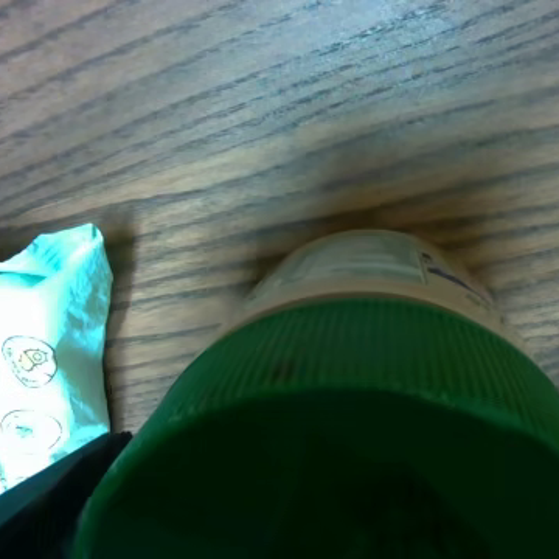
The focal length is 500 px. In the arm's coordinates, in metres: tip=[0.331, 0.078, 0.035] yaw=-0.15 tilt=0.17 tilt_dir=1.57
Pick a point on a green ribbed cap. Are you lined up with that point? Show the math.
Green ribbed cap: at (361, 434)
Where the gripper would land: (356, 365)
Gap right in the picture ≈ 0.002 m
Gap up in the picture ≈ 0.031 m (measured parallel to the ground, though from here the point appears below the landing spot)
Picture right, in the arm's axes = (cos(yaw), sin(yaw)) = (cos(-0.15), sin(-0.15)) = (0.989, -0.149)
Picture up, in the arm's axes = (-sin(yaw), cos(yaw)) = (0.149, 0.989)
Move = gap right · picture right + gap up · picture up = 0.002 · (0.989, -0.149) + 0.031 · (0.149, 0.989) = (0.007, 0.030) m
New position = tip + move = (0.331, 0.078) + (0.007, 0.030) = (0.338, 0.108) m
Distance to move = √(0.007² + 0.030²) = 0.031 m
Lined up (within 0.02 m)? 0.031 ≥ 0.02, so no
